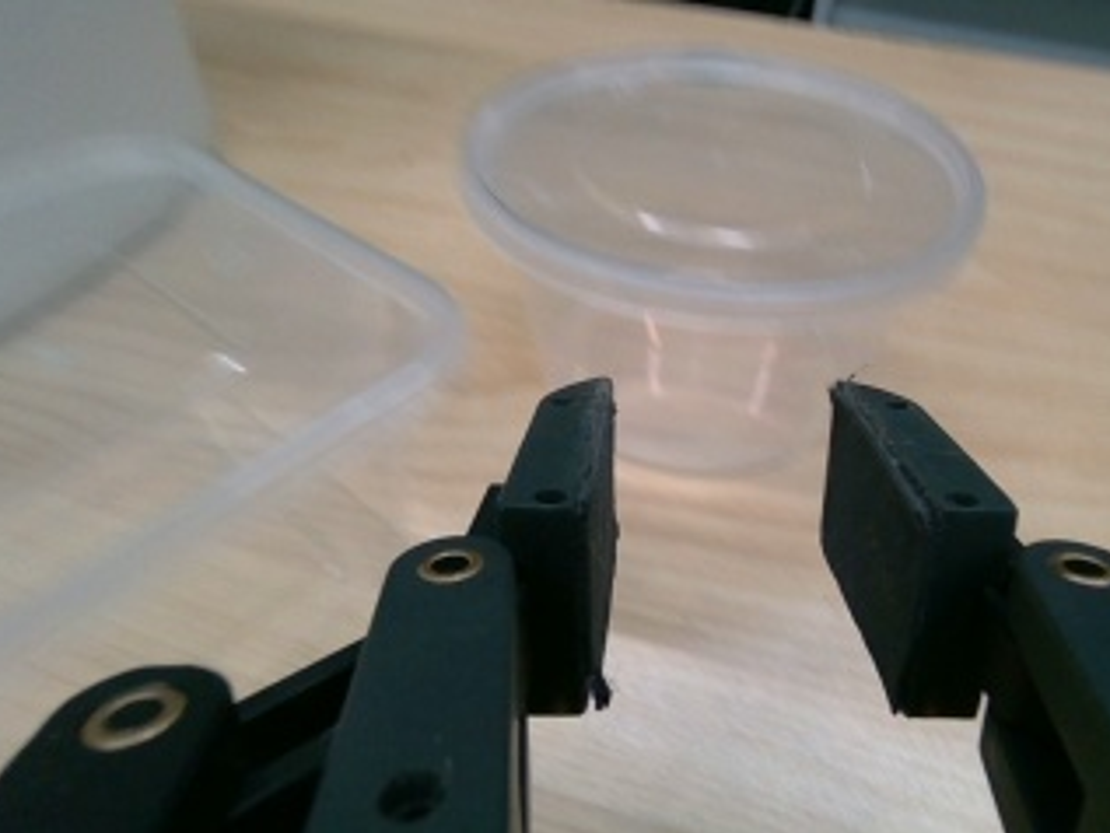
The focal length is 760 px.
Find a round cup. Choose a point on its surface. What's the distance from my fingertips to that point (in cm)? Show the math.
Where the fingertips would meet: pixel (720, 464), depth: about 11.2 cm
Round cup: pixel (747, 306), depth: about 13.8 cm
Ahead = object depth - fingertip depth = 13.8 - 11.2 = 2.6 cm
Right of the fingertips: about 0.7 cm
Down from the fingertips: about -2.7 cm
Total distance = sqrt(ahead^2 + right^2 + down^2) = sqrt(2.6^2 + 0.7^2 + (-2.7)^2) = 3.8 cm
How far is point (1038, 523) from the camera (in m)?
0.190
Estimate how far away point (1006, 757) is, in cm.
7.0
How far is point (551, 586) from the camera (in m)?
0.076
